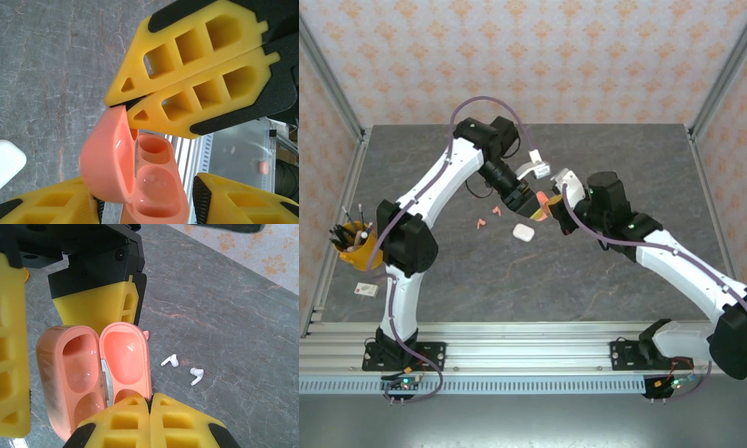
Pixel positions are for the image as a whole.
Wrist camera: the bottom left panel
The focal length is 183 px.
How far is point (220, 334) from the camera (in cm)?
37.5
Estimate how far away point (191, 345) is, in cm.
35.8
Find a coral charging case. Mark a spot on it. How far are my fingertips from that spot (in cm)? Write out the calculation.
Where the fingertips would meet: pixel (152, 403), depth: about 9.3 cm
Coral charging case: pixel (70, 373), depth: about 7.9 cm
Forward = object depth - fingertip depth = 7.9 - 9.3 = -1.4 cm
Right of the fingertips: about -3.6 cm
Down from the fingertips: about -1.8 cm
Total distance = sqrt(forward^2 + right^2 + down^2) = sqrt((-1.4)^2 + (-3.6)^2 + (-1.8)^2) = 4.3 cm
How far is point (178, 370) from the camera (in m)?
0.33
